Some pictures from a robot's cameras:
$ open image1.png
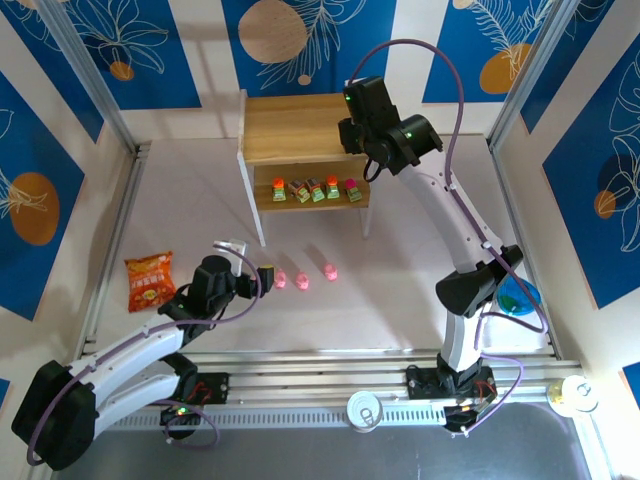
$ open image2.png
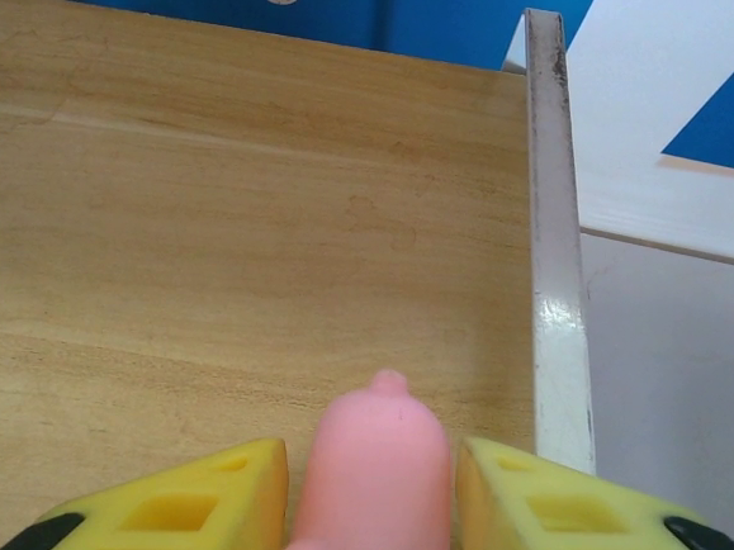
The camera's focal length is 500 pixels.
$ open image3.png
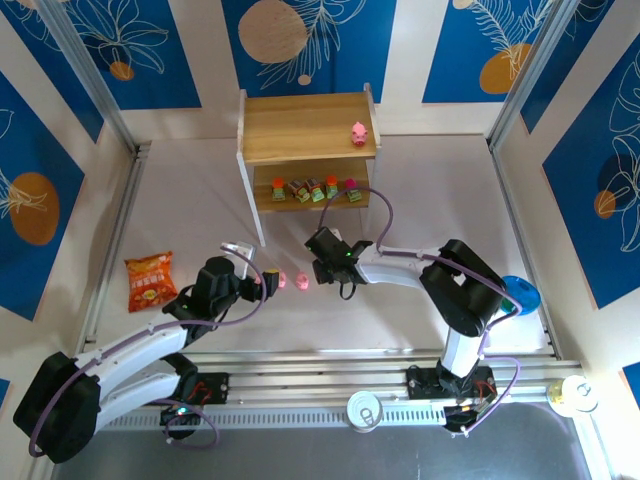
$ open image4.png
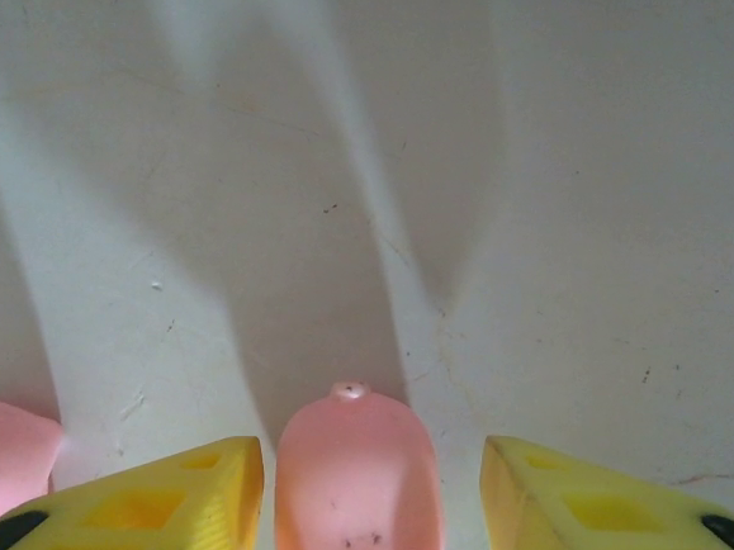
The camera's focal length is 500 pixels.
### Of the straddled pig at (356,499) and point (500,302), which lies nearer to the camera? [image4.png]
the straddled pig at (356,499)

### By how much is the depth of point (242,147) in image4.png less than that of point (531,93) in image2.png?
3.3 cm

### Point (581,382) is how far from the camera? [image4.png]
10.5 cm

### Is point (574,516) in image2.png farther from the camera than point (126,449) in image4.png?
no

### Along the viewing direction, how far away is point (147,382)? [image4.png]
10.7 cm

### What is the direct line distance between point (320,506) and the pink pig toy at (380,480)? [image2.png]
1.1 cm

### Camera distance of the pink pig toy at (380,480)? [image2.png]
8.7 cm

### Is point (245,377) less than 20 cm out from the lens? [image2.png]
yes

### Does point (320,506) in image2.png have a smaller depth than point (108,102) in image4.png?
yes

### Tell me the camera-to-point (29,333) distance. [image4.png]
10.8 cm

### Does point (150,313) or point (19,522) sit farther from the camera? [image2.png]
point (150,313)

